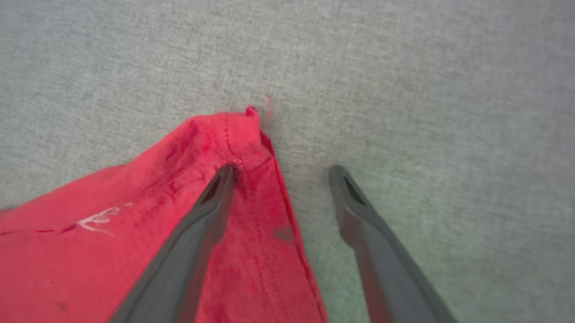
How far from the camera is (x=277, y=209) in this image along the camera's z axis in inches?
3.95

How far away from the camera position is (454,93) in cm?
10.0

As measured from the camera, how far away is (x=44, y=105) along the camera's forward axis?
0.349 feet

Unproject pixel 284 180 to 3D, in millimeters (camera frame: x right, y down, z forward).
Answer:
(-2, 8, 100)

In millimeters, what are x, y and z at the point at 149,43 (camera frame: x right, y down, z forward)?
(-63, -54, 105)

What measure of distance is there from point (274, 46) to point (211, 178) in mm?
63

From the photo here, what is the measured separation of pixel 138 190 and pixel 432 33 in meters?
0.14

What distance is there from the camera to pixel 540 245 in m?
0.10

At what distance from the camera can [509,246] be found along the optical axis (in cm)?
9.7

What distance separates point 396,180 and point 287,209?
0.152ft

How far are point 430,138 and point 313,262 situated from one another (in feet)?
0.23

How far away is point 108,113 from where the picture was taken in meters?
0.10

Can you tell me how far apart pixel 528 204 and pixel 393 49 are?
0.09 metres

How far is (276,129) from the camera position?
10.1cm

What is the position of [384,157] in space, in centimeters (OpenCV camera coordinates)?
(3.9, -0.2, 9.9)

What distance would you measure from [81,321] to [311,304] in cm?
10.8

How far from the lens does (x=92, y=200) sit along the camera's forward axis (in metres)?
0.10

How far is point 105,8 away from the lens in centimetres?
10.7
